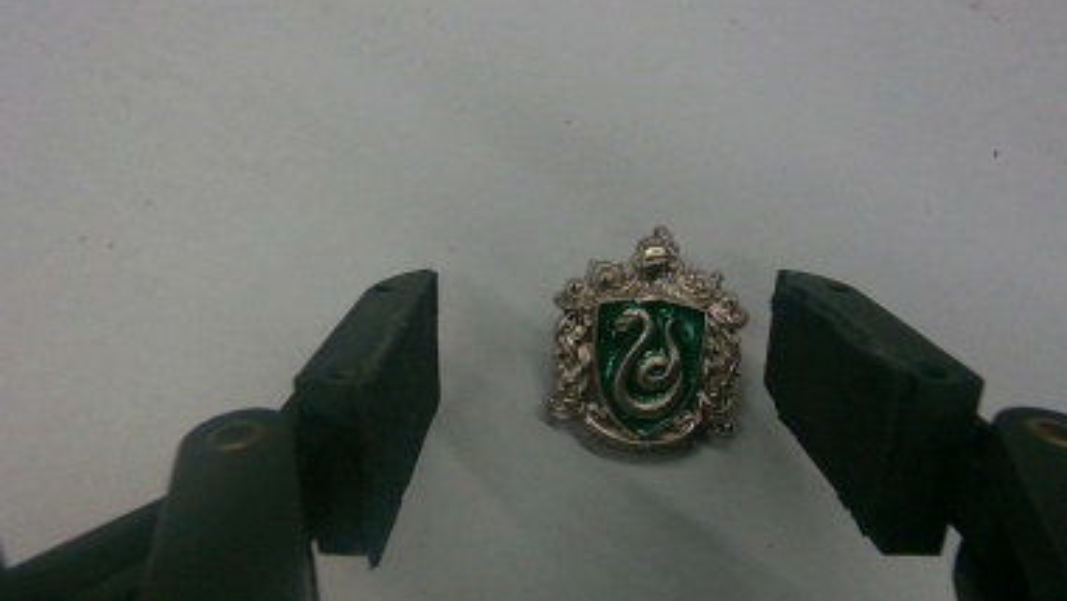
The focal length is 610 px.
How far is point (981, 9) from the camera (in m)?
0.148
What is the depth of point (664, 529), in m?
0.104
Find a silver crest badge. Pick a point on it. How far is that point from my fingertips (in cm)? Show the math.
Where the fingertips would meet: at (597, 313), depth ≈ 11.2 cm
Silver crest badge: at (647, 355), depth ≈ 10.4 cm
Ahead = object depth − fingertip depth = 10.4 − 11.2 = -0.8 cm
Right of the fingertips ≈ 0.8 cm
Down from the fingertips ≈ 0.7 cm
Total distance = √(ahead² + right² + down²) = √((-0.8)² + 0.8² + 0.7²) = 1.3 cm
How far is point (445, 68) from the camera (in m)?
0.136
